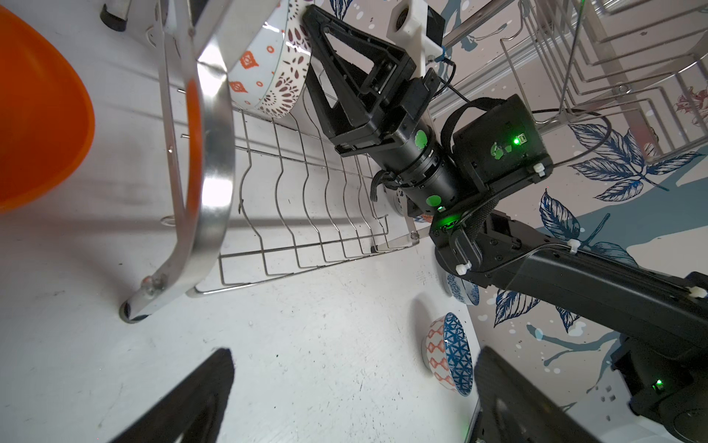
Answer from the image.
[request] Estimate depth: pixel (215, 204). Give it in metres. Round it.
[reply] 0.09
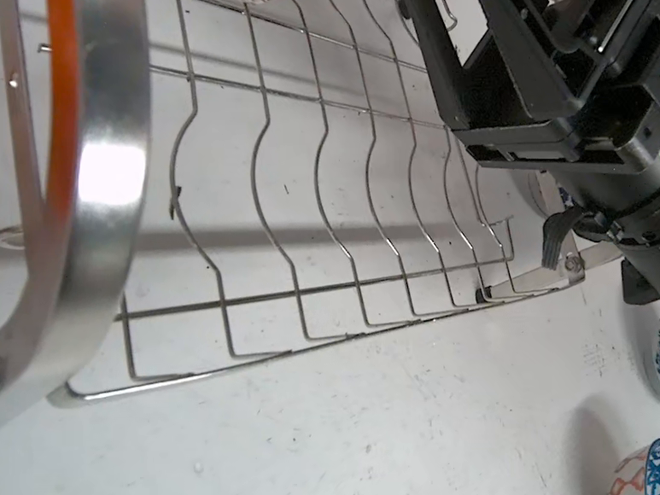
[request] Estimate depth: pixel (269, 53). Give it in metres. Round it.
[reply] 0.34
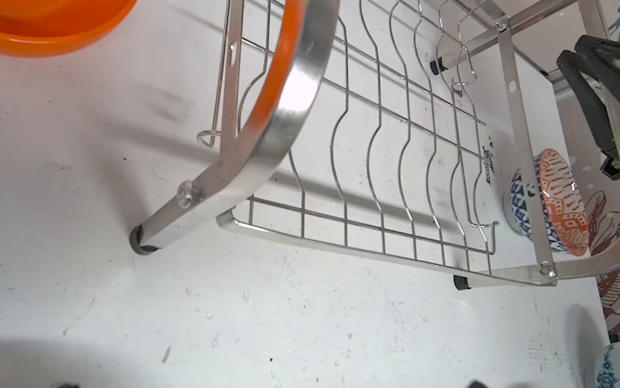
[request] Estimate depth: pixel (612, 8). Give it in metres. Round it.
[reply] 0.65
